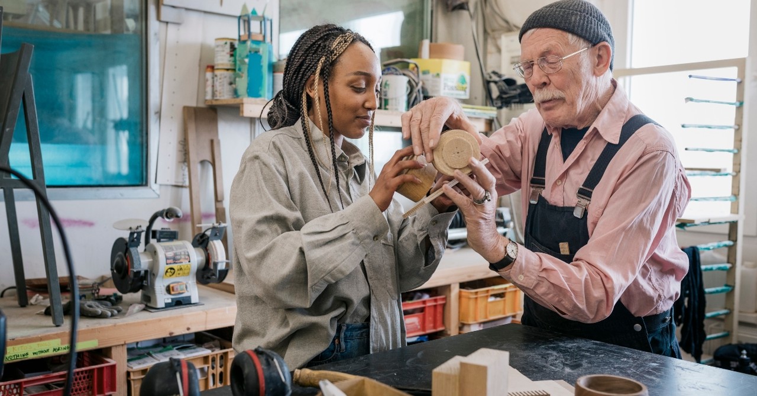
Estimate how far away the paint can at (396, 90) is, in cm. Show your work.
Edges: (394, 74), (394, 111)
Physical size ≈ 18.8 cm
Size in the image = 111 - 74 = 37 px
Focal length ≈ 670 px
Distance from the camera = focal length × physical size / size in the image = 670 × 18.8 / 37 = 340.4 cm
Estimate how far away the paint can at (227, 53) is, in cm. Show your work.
Edges: (225, 37), (225, 69)
Physical size ≈ 13.7 cm
Size in the image = 69 - 37 = 32 px
Distance from the camera = focal length × physical size / size in the image = 670 × 13.7 / 32 = 286.8 cm
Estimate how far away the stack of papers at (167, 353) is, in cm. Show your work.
Edges: (127, 364), (210, 349)
Physical size ≈ 30.9 cm
Size in the image = √((210 - 127)² + (364 - 349)²) = 84 px
Distance from the camera = focal length × physical size / size in the image = 670 × 30.9 / 84 = 246.5 cm
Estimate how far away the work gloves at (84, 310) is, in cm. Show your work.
Edges: (43, 310), (122, 310)
Physical size ≈ 27.1 cm
Size in the image = 122 - 43 = 79 px
Distance from the camera = focal length × physical size / size in the image = 670 × 27.1 / 79 = 229.8 cm
